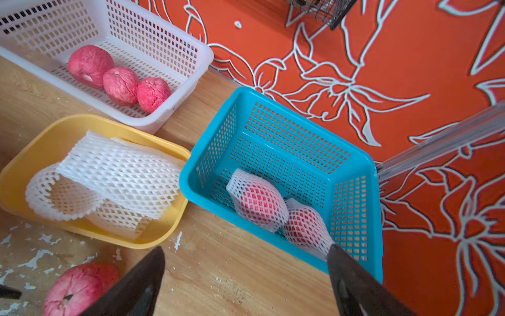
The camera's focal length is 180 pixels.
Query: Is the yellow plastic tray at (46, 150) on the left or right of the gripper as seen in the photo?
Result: left
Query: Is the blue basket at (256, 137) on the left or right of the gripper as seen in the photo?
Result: right
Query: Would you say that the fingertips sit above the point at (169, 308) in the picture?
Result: yes
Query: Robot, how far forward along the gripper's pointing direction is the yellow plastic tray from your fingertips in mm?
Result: 192 mm
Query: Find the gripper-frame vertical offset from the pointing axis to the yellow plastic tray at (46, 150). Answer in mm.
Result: down by 35 mm
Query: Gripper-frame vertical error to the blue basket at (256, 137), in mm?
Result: down by 81 mm
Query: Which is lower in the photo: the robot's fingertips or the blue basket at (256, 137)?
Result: the robot's fingertips
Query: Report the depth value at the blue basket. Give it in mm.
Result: 460 mm
